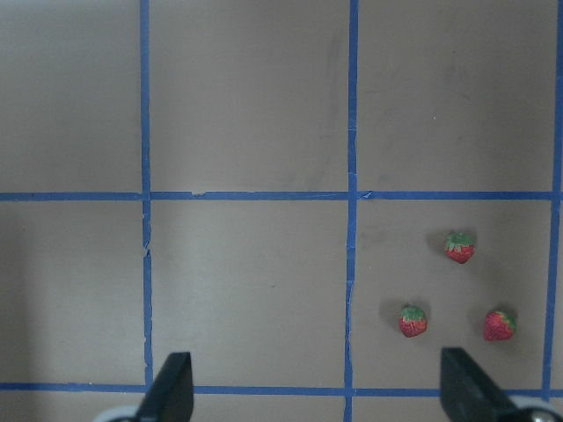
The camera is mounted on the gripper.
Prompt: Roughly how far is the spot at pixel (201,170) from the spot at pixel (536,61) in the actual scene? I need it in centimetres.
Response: Approx. 40.8 cm.

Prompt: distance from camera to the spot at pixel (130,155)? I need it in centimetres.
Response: Approx. 48.7 cm.

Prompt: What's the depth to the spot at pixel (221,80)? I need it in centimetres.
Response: Approx. 47.9 cm.

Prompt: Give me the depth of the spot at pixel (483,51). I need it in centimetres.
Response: Approx. 46.8 cm.

